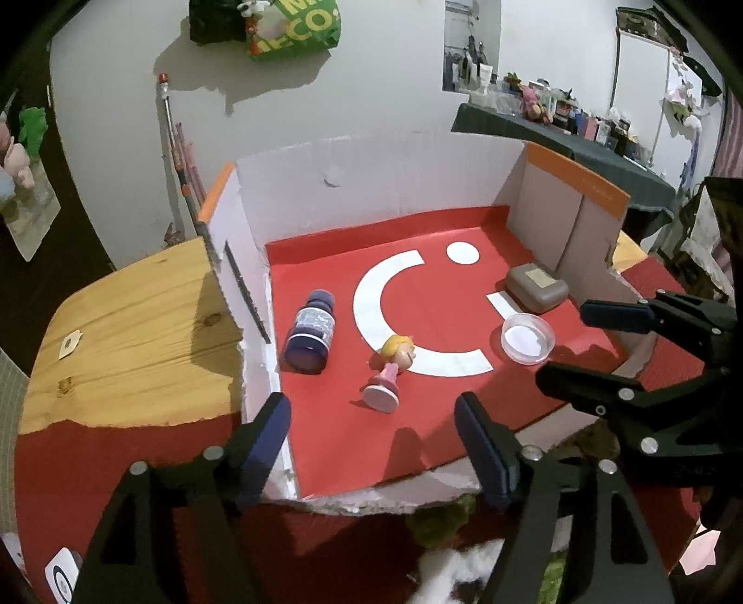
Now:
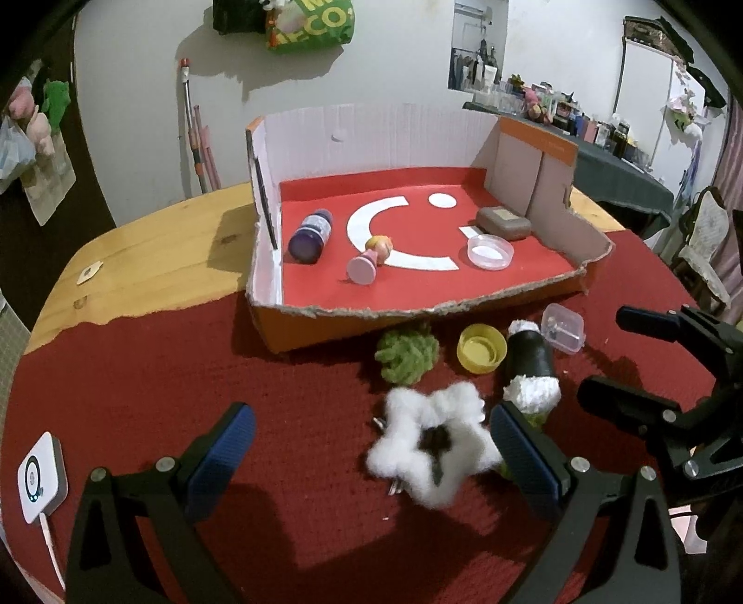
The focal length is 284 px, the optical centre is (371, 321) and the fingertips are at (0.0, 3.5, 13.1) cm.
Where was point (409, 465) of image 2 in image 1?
out of view
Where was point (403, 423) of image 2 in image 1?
[438, 583]
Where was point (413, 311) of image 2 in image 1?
[453, 489]
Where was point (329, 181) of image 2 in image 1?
[325, 237]
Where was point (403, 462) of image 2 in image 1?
out of view
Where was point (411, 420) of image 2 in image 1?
[446, 578]
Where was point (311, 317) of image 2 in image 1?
[333, 515]
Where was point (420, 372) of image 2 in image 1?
[456, 529]
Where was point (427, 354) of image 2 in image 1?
[465, 512]
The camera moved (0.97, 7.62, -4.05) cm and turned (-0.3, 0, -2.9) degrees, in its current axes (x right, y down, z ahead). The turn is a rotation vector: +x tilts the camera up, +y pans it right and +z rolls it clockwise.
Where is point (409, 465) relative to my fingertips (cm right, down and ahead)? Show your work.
Same point in image 1: out of view, so can't triangulate
Estimated depth ~ 11.7 cm
Right of the camera ~ 1.7 cm
Down from the camera ~ 6.6 cm
Offset = (right, down, depth) - fingertips = (1.7, 6.6, 11.7) - (0.0, 3.5, 13.1) = (1.7, 3.1, -1.4) cm
If I closed now, would that point be between the fingertips? no
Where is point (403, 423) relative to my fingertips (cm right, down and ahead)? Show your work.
Same point in image 1: (438, 583)
Lens distortion: too large to triangulate
Estimated depth ~ 13.0 cm
Right of the camera ~ 1.5 cm
Down from the camera ~ 4.9 cm
Offset = (right, down, depth) - fingertips = (1.5, 4.9, 13.0) - (0.0, 3.5, 13.1) = (1.5, 1.4, -0.1) cm
If I closed now, would that point be between the fingertips? maybe
